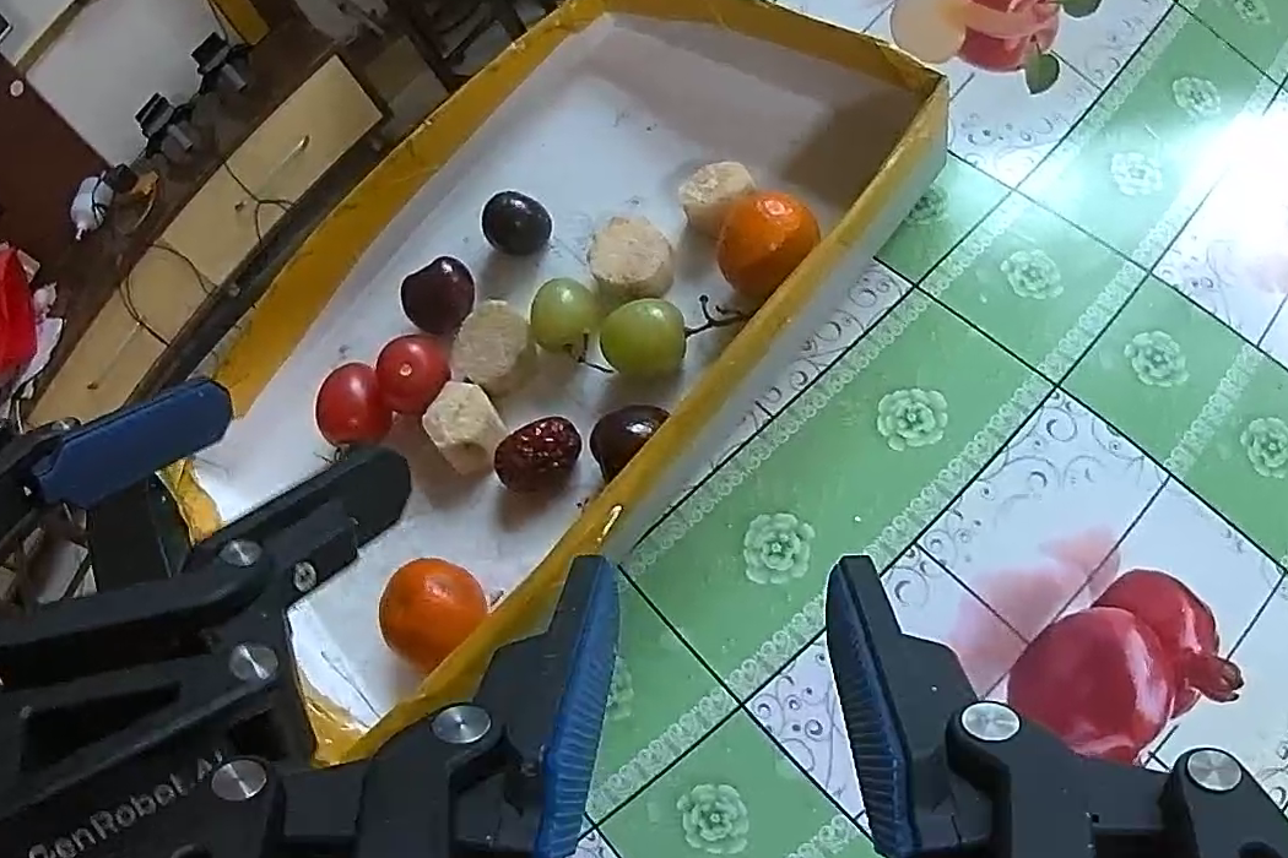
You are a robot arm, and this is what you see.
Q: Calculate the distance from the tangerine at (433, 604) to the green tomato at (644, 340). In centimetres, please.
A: 10.6 cm
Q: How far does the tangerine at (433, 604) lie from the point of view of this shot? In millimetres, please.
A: 211 mm
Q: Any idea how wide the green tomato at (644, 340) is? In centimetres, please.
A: 2.9 cm
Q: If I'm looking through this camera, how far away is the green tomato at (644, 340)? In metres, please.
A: 0.242 m
